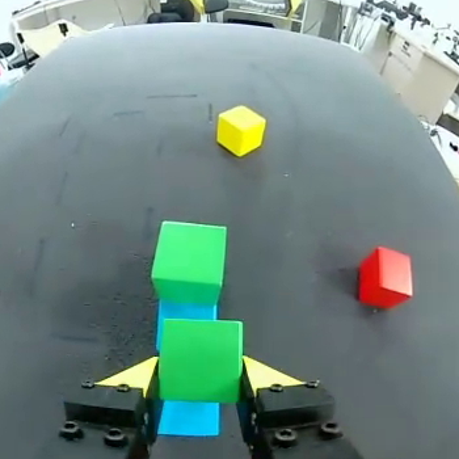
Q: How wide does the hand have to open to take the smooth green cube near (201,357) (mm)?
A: 30 mm
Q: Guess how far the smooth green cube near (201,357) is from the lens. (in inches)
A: 4 in
